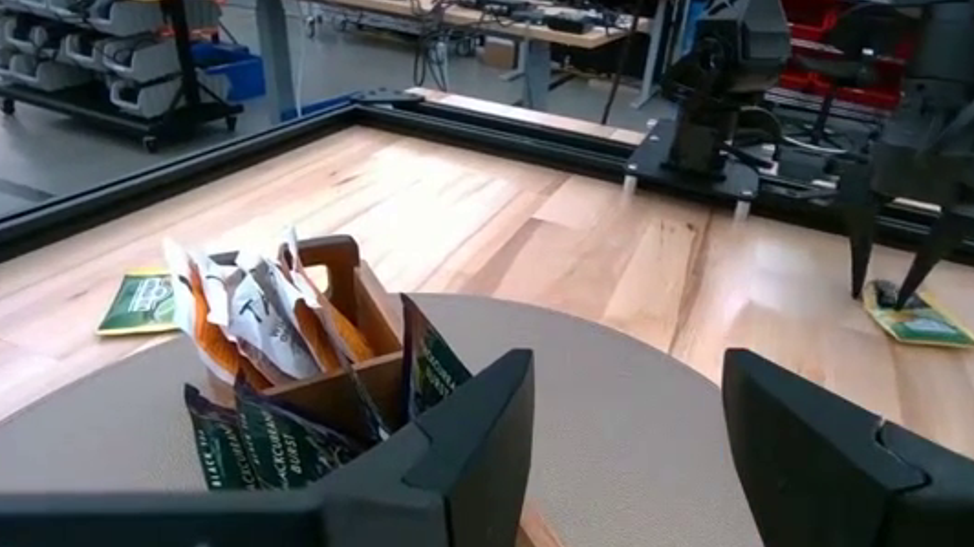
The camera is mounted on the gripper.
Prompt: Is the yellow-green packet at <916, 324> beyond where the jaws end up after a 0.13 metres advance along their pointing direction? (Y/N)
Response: Y

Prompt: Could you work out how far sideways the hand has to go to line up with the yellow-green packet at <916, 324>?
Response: Right by 0.225 metres

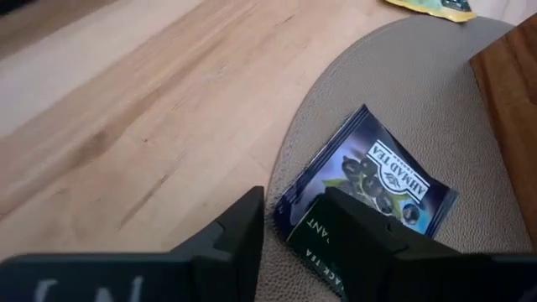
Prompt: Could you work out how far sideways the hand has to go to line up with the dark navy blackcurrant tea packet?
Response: Right by 0.028 metres

